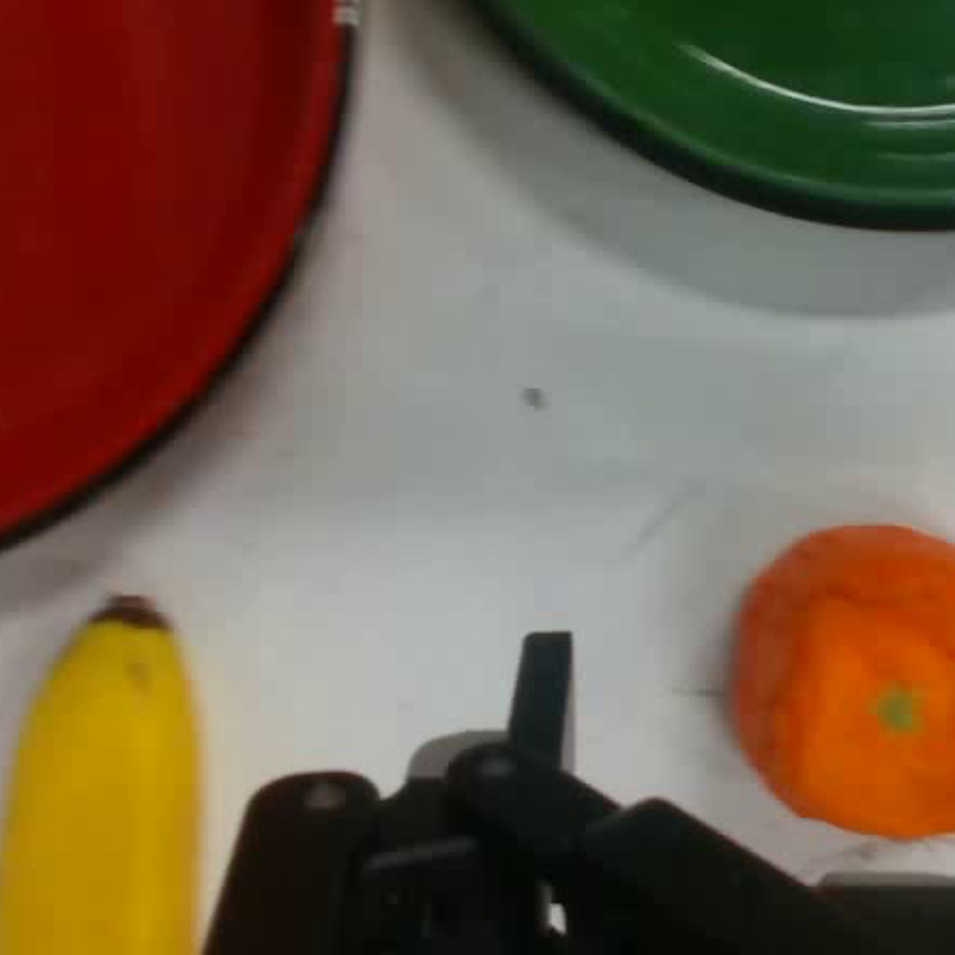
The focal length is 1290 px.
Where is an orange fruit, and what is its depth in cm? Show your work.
Pixel: (889, 679)
Endpoints: (871, 834), (901, 526)
Size in the image = √((901 - 871)² + (834 - 526)²) = 309 px
Real size ≈ 6.1 cm
Distance = focal length · real size / size in the image = 1290 · 6.1 / 309 = 25.5 cm
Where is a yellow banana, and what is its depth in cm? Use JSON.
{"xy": [97, 782], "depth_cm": 25.5}
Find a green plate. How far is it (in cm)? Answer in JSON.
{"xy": [895, 74], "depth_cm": 28.4}
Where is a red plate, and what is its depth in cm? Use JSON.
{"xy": [99, 204], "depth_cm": 28.9}
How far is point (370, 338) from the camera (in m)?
0.289
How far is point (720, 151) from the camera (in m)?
0.266
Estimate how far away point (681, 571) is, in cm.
28.5
